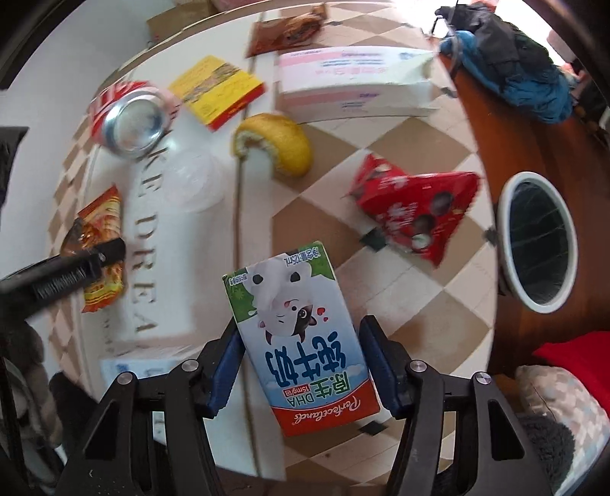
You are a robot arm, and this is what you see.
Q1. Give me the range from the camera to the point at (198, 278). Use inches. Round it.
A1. 6 inches

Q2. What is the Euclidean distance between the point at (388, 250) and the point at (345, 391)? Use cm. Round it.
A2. 8 centimeters

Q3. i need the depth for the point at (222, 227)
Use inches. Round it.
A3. 6 inches

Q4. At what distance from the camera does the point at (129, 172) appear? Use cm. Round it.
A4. 17 centimeters

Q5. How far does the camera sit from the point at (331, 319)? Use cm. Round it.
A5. 9 centimeters

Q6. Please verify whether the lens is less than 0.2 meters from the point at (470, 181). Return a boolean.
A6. true

